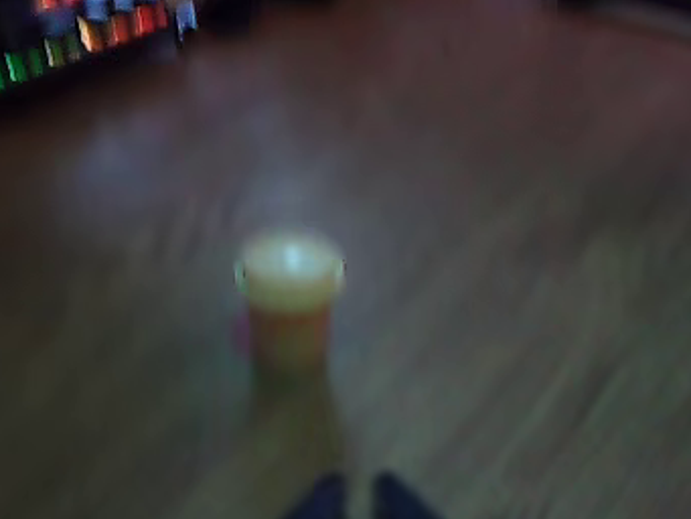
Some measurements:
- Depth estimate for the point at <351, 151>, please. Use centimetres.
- I'd say 44.4 centimetres.
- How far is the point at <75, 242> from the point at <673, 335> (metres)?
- 0.237 metres
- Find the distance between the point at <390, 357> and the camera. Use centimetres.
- That's 32.6 centimetres.
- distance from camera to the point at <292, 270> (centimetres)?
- I'd say 29.9 centimetres.
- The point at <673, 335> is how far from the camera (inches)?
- Somewhere near 13.5 inches.
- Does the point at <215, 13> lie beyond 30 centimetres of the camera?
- yes
